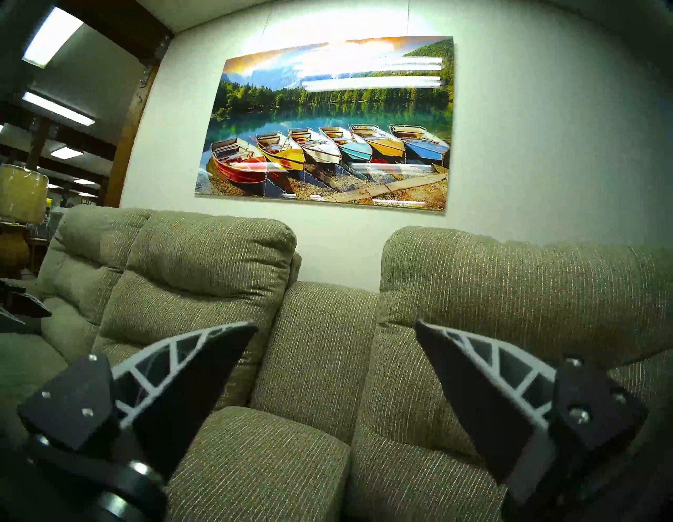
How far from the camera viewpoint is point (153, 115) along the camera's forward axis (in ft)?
4.784

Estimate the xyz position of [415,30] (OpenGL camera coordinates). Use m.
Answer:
(0.376, 1.023, -0.995)

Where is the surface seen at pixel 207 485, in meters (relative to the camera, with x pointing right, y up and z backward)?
(-0.184, -0.335, -0.306)

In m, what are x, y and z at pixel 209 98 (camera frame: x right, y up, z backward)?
(-0.689, 0.880, -1.305)

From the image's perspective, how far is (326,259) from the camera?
104.4cm

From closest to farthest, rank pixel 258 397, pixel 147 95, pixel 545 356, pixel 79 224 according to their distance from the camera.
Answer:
pixel 545 356 < pixel 258 397 < pixel 79 224 < pixel 147 95

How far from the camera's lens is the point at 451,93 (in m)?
0.938

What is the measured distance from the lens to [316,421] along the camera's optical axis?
23.80 inches

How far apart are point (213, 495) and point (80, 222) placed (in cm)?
122.3

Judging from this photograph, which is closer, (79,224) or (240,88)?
(79,224)

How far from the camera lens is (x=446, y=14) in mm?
958

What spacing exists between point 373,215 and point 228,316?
0.641m

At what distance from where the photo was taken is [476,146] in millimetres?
905

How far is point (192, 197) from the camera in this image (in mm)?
1286

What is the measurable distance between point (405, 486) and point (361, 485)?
0.304 ft

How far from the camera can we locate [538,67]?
0.829 metres

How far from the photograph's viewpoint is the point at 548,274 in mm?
417

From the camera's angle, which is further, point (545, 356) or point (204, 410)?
point (545, 356)

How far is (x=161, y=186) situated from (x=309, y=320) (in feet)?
4.176

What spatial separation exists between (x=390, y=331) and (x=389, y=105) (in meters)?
0.910

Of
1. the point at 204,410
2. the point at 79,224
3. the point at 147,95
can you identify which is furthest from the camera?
the point at 147,95

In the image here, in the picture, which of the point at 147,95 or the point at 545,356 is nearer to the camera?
the point at 545,356

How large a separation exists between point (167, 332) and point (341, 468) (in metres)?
0.561
